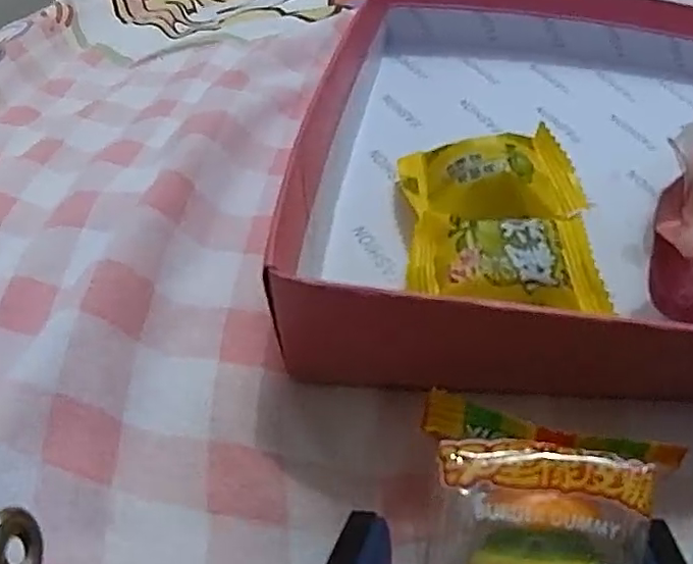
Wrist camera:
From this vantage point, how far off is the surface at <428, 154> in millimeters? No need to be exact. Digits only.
169
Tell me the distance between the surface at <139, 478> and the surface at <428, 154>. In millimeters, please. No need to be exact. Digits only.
110
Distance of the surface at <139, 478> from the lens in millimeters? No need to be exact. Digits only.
119
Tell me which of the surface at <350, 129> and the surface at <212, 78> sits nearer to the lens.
surface at <350, 129>
